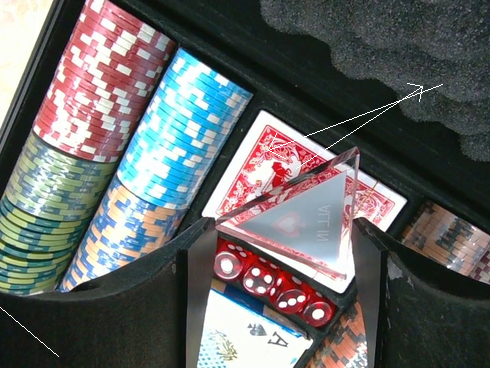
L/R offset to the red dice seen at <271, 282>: 0.8 centimeters to the left
